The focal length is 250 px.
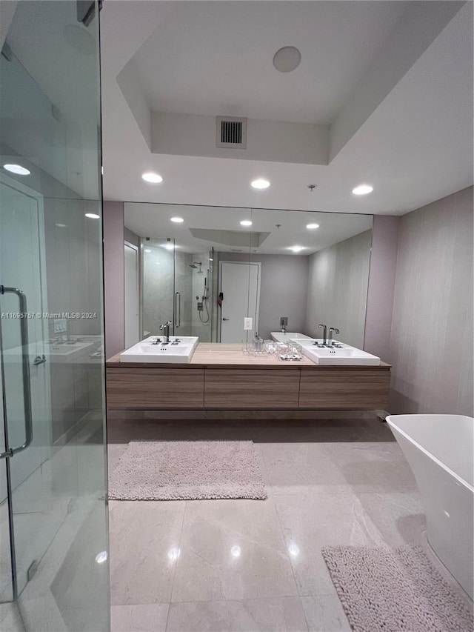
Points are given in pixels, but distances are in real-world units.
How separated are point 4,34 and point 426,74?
1697 millimetres

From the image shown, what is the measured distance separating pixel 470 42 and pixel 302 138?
35.2 inches

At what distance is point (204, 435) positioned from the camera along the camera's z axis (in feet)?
8.06

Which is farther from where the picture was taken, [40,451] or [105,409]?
[40,451]

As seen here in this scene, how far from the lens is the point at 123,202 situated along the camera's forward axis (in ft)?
8.48

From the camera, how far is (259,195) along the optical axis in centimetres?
232

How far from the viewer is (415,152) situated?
5.03 feet

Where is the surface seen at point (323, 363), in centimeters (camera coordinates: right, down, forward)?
(83, 46, 237)

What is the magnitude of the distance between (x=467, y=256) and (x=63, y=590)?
11.0 feet

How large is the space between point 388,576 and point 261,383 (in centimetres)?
141

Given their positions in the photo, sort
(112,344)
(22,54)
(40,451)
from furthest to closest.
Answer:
(112,344) > (40,451) > (22,54)

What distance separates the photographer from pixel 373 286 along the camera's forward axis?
2.87 meters

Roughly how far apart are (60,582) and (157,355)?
1.43 meters

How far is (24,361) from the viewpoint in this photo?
50.0 inches

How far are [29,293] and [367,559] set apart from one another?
2.22 meters

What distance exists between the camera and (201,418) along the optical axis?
109 inches

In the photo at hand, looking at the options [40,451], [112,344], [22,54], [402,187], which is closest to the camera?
[22,54]

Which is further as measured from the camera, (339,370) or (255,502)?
(339,370)

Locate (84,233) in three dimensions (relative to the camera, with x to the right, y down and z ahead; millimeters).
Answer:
(-789, -428, 1267)

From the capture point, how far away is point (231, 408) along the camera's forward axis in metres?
2.47

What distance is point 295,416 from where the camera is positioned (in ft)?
9.37

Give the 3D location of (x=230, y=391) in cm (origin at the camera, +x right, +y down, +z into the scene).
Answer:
(-6, 72, 234)

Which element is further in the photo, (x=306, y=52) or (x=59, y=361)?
(x=59, y=361)
